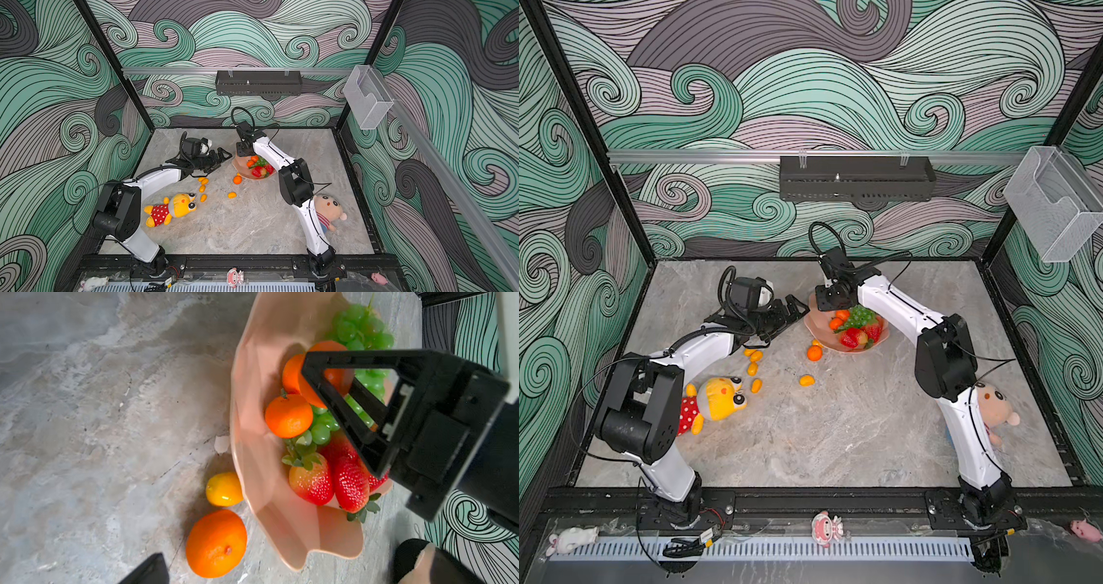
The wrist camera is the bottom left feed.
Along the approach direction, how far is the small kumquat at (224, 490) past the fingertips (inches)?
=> 3.9
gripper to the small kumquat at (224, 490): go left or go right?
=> left
